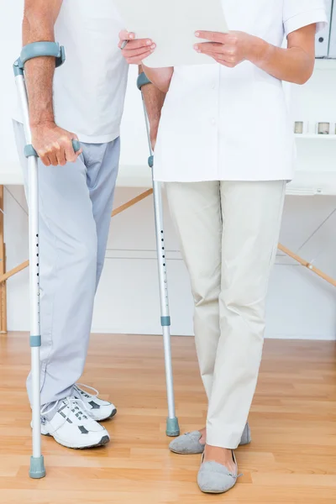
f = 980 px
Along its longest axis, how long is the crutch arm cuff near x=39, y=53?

approximately 0.12 m

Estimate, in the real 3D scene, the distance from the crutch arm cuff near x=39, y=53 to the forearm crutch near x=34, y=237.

approximately 0.46 m

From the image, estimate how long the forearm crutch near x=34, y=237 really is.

approximately 1.10 m

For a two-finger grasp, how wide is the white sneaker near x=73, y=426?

approximately 0.13 m

